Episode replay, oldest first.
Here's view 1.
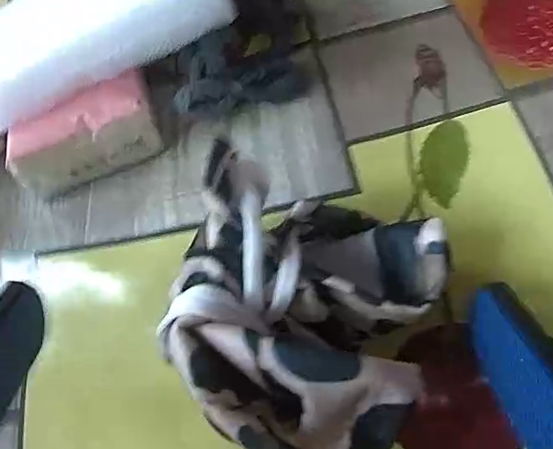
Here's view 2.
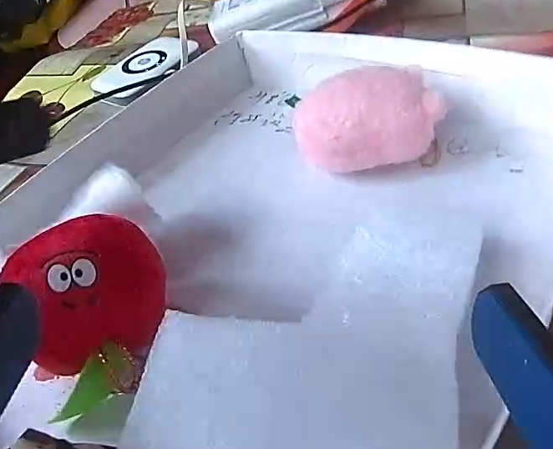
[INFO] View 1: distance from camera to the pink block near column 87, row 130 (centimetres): 14.7
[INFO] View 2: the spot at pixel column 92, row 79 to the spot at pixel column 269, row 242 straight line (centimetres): 31.4
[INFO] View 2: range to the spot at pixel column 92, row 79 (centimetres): 45.9
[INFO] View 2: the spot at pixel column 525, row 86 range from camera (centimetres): 24.0
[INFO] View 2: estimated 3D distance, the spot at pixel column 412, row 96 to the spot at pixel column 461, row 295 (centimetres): 11.0
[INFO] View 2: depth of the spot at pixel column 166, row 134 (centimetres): 32.2
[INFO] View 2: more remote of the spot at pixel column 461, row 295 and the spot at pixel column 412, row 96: spot at pixel column 412, row 96
